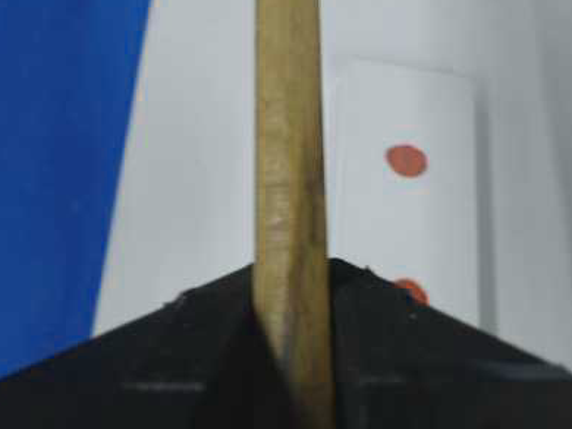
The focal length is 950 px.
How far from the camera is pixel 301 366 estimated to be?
124mm

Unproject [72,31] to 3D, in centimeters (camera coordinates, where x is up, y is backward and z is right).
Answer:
(7.8, -41.1, -9.1)

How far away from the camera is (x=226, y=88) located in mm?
407

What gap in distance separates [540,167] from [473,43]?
0.229 ft

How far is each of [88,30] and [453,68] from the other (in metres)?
0.16

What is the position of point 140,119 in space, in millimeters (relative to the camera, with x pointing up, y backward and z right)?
(39, -394, -60)

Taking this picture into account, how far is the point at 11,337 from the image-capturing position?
0.34 meters

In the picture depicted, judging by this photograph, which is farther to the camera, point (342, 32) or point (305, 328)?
point (342, 32)

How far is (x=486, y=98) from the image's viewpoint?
424mm

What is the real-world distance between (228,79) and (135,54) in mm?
41

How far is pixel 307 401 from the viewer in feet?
0.40

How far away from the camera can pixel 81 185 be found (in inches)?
14.77

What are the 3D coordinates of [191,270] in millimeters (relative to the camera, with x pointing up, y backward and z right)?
(-21, -364, -36)

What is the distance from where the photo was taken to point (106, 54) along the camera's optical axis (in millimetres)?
407

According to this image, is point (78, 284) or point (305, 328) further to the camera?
point (78, 284)

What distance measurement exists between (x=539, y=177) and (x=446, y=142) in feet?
0.16

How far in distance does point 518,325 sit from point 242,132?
13.7 cm

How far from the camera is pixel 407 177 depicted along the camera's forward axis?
14.97 inches

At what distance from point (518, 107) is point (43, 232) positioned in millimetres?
212

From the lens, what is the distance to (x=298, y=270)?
0.420 feet

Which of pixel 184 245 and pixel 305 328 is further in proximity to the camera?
pixel 184 245
